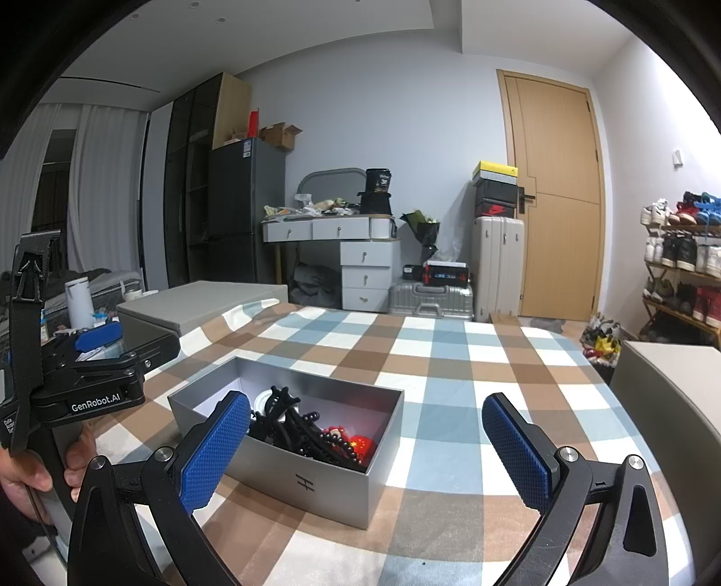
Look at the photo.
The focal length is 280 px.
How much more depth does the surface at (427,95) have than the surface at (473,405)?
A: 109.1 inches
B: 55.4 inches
B

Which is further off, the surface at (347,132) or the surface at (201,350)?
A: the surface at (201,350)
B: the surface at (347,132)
B

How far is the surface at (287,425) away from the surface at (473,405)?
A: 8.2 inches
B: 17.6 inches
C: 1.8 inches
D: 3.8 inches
A

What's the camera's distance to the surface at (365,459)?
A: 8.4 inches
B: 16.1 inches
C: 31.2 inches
A

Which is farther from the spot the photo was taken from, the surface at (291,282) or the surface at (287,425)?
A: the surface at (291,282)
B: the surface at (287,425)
A

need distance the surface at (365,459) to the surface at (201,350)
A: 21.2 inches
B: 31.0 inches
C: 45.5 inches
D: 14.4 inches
D

